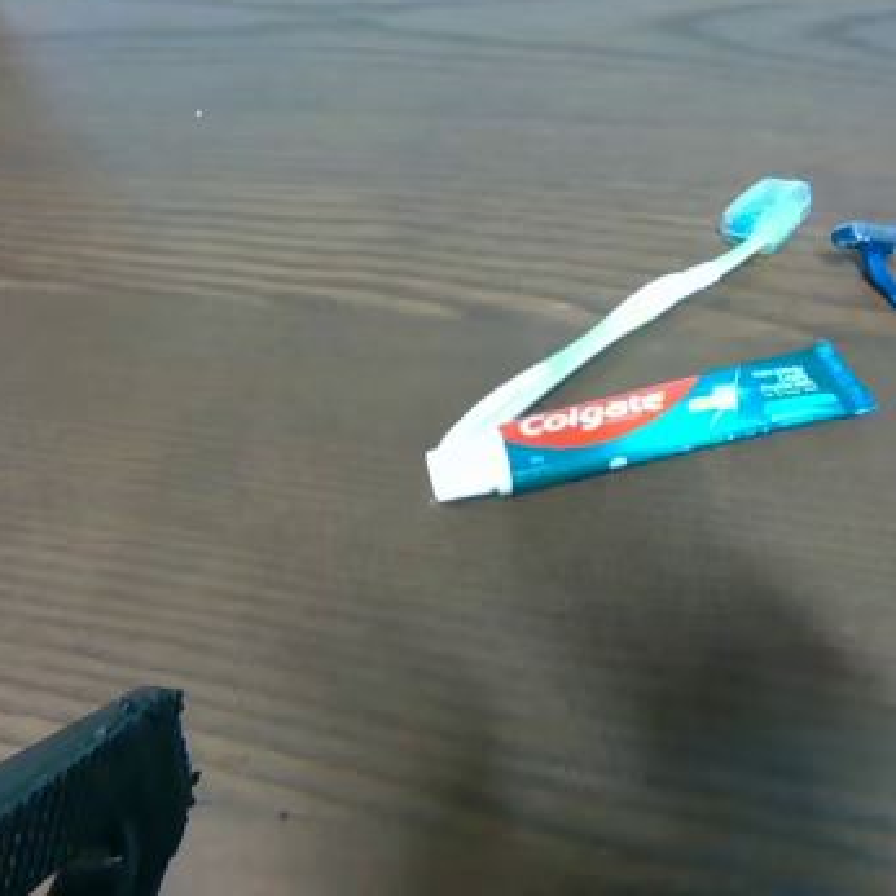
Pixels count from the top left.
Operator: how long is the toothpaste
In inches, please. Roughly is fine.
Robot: around 6 in
